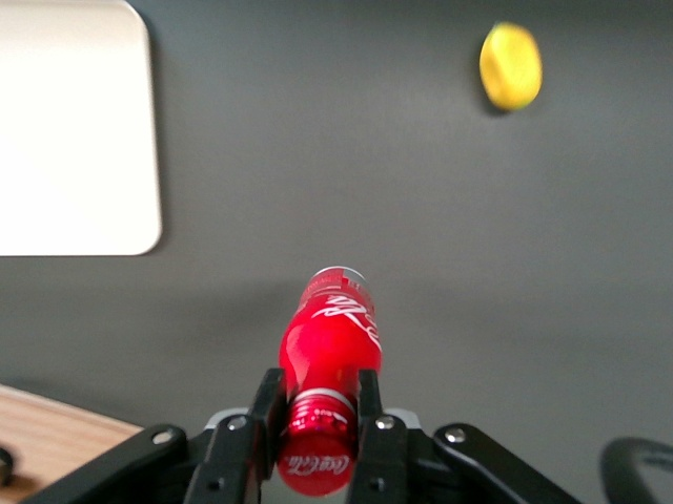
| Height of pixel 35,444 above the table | 7.3 centimetres |
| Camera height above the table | 46.4 centimetres |
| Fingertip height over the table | 32.0 centimetres |
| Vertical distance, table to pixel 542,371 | 0.0 centimetres |
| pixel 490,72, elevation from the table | 2.6 centimetres |
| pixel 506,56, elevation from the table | 4.1 centimetres |
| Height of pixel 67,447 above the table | 7.1 centimetres |
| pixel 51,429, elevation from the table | 5.2 centimetres |
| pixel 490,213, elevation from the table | 0.0 centimetres |
